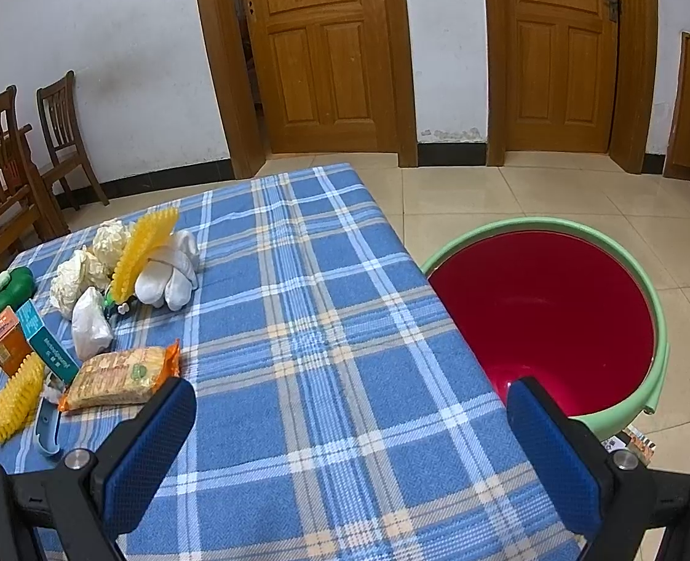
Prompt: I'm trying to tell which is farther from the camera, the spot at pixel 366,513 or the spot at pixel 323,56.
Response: spot at pixel 323,56

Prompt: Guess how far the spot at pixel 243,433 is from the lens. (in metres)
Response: 0.2

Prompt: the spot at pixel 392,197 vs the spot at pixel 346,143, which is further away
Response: spot at pixel 346,143

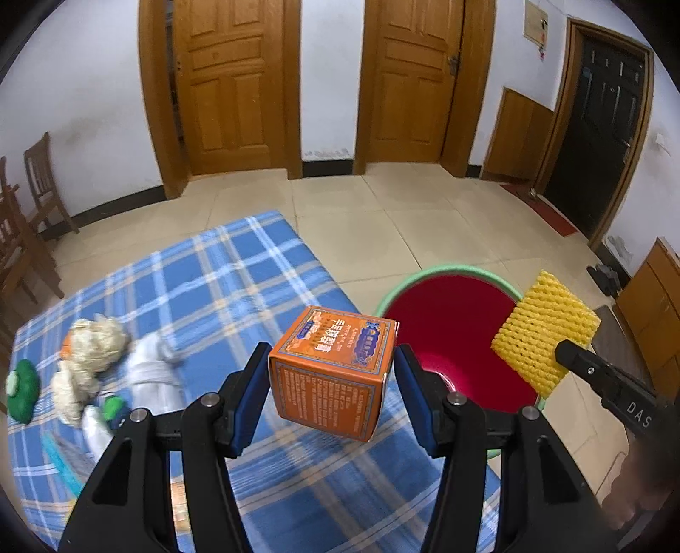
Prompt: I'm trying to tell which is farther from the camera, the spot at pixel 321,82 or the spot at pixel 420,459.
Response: spot at pixel 321,82

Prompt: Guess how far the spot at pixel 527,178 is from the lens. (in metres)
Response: 2.0

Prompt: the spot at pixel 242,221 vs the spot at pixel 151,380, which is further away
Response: spot at pixel 242,221

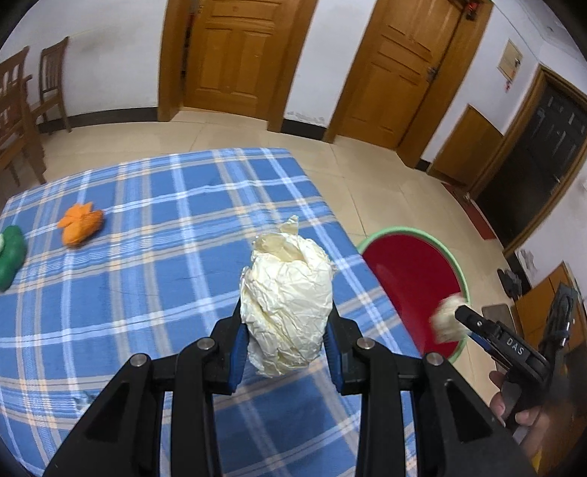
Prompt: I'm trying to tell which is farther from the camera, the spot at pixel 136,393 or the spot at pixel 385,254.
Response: spot at pixel 385,254

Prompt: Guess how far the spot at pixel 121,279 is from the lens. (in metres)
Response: 0.2

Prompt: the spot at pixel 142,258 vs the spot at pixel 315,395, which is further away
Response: spot at pixel 142,258

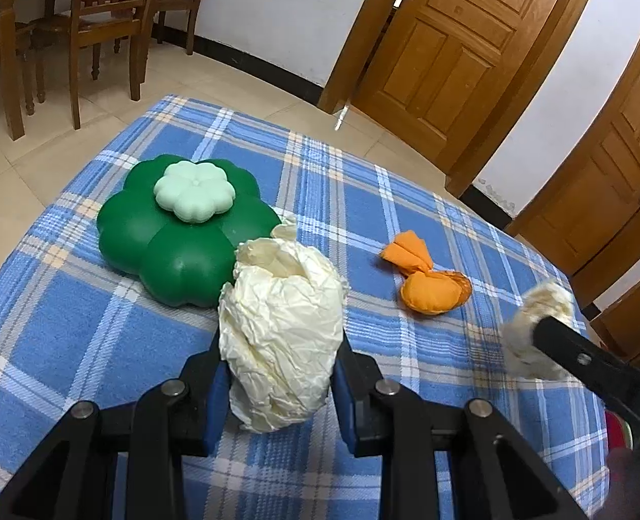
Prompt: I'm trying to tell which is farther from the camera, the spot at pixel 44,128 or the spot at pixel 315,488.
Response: spot at pixel 44,128

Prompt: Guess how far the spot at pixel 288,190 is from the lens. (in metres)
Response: 0.2

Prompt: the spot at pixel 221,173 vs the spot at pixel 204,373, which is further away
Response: spot at pixel 221,173

